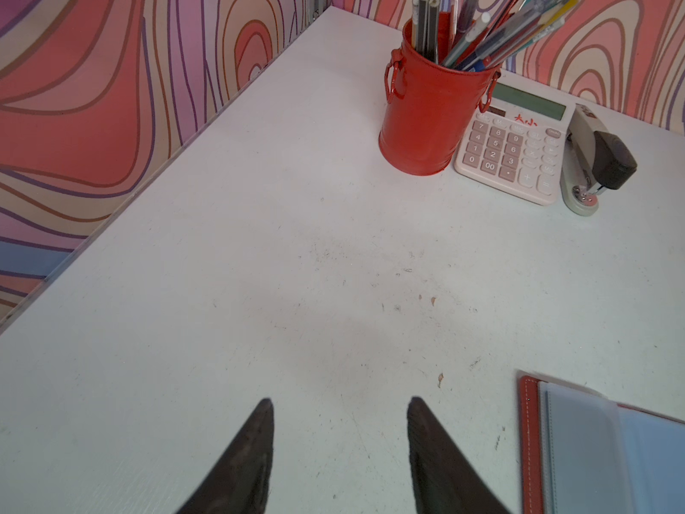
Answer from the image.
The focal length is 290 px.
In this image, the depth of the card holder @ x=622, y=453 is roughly 0.220 m.
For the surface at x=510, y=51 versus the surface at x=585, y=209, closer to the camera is the surface at x=510, y=51.
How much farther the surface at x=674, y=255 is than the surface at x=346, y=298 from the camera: 0.058 m.
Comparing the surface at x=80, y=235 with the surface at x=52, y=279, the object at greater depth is the surface at x=80, y=235.
